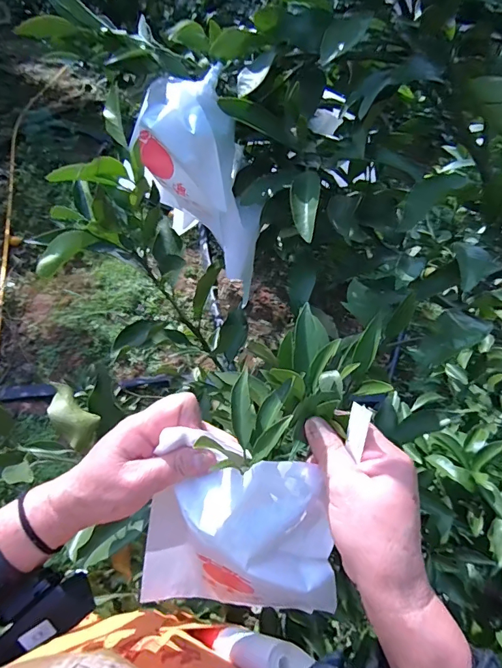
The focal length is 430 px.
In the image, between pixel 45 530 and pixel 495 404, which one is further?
pixel 495 404

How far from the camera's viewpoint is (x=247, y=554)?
28.2 cm

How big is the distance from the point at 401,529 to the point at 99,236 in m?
0.380

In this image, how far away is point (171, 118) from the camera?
352 millimetres

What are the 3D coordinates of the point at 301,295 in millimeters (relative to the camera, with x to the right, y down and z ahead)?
(52, -39, 444)

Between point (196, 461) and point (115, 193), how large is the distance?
1.012 feet

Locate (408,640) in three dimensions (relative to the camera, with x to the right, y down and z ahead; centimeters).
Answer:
(8.6, 16.8, 23.4)

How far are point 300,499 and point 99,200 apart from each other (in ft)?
1.088

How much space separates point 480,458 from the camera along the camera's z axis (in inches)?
27.44

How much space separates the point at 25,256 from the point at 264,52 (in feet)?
6.420

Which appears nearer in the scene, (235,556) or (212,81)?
(235,556)

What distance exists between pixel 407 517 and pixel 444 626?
0.060 meters

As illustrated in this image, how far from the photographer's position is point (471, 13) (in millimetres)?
303

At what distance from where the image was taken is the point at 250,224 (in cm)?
43.4

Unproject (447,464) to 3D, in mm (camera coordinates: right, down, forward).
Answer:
(300, 199, 653)

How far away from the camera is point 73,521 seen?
0.961ft

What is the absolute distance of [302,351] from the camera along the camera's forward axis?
1.035 ft

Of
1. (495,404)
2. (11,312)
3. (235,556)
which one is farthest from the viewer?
(11,312)

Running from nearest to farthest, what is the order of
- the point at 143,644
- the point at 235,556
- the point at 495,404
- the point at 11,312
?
the point at 235,556 → the point at 143,644 → the point at 495,404 → the point at 11,312

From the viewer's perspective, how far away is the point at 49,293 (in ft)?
6.330

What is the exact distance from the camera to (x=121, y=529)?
436 millimetres

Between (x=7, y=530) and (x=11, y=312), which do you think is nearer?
(x=7, y=530)

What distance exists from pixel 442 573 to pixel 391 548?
1.274ft
